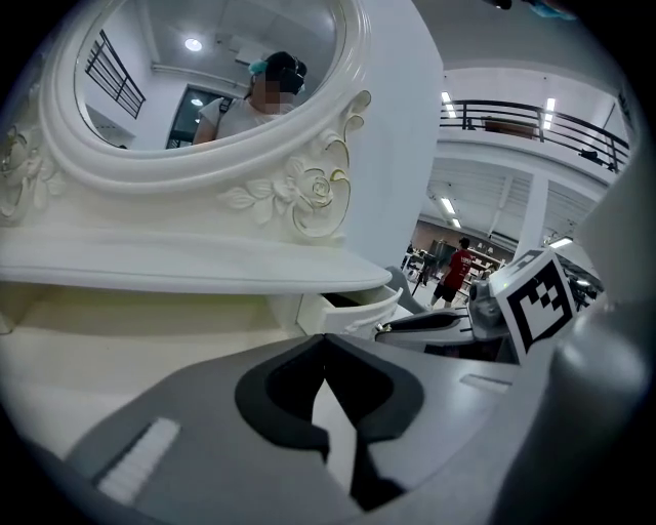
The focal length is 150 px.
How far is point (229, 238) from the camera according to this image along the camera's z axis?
19.5cm

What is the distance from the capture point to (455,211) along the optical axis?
349.1 cm

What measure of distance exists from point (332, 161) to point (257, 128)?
0.441ft

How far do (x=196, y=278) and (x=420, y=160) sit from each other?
28.78 inches

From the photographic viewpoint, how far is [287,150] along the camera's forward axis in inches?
7.26

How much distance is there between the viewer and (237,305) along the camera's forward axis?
0.664ft

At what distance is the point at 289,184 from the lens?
0.22 metres

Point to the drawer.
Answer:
(349, 308)

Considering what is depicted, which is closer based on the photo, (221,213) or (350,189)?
(221,213)

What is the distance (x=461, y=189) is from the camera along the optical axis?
2.76 meters

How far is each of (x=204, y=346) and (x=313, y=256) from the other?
0.583ft

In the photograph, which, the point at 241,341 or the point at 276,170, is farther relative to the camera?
the point at 276,170

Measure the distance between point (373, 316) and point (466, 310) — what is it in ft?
0.37

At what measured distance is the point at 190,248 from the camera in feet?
0.43

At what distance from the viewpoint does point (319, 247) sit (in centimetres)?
29.5

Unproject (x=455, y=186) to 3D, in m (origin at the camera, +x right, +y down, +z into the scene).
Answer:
(3.095, -1.763, 2.828)

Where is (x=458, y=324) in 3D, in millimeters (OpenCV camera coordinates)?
(130, 63, 117)

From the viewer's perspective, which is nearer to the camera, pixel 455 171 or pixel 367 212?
pixel 367 212
